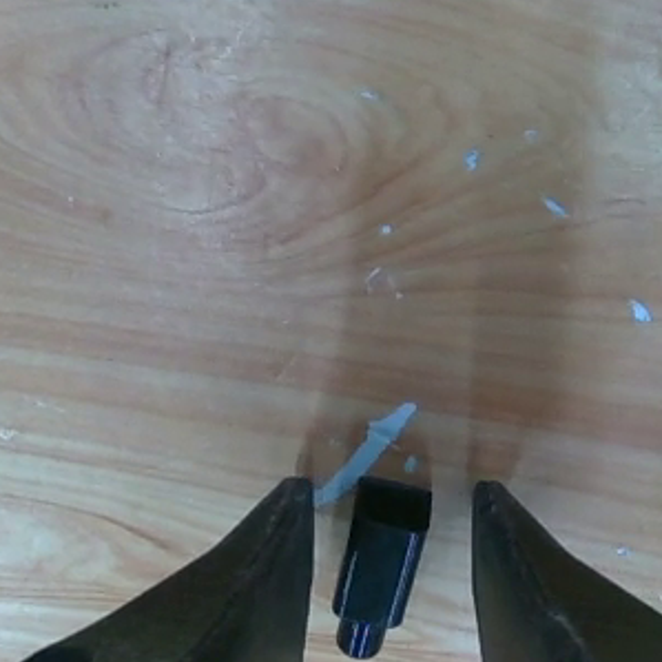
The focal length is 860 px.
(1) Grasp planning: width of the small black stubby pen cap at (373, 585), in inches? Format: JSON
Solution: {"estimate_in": 0.5}
